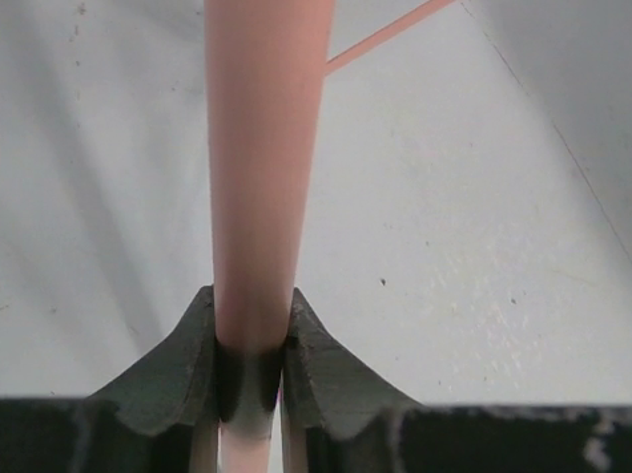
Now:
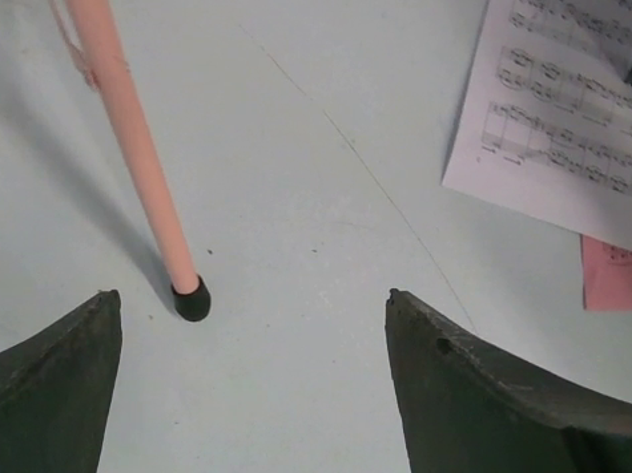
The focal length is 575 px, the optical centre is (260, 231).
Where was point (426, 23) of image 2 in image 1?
out of view
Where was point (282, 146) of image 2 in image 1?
[493, 164]
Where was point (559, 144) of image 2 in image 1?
out of view
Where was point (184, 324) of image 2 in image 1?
hidden
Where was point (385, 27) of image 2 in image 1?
out of view
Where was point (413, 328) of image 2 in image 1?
on the gripper
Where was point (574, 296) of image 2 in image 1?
out of view
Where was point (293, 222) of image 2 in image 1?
[492, 261]
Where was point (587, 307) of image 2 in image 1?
out of view
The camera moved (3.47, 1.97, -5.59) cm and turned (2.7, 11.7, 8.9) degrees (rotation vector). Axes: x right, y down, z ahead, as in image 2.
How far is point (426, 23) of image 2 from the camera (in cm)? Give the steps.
Same point in image 1: out of view, so can't triangulate
Depth ≈ 36.4 cm
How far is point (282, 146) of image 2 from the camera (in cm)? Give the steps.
Same point in image 1: (493, 164)
Lens distortion: small
Without the rotation = (493, 164) rotated by (-2.7, -11.7, -8.9) degrees = (355, 170)
Disparity in x = 355 − 282 = 73 px
Pixels from centre = 355 − 260 = 95 px
Depth = (focal length × move right − pixels from centre × move ahead) ÷ disparity = (575 × 3.47 − 95 × (-5.59)) ÷ 73 = (1995.25 − (-531.05)) ÷ 73 = 2526.3 ÷ 73 = 34.6 cm
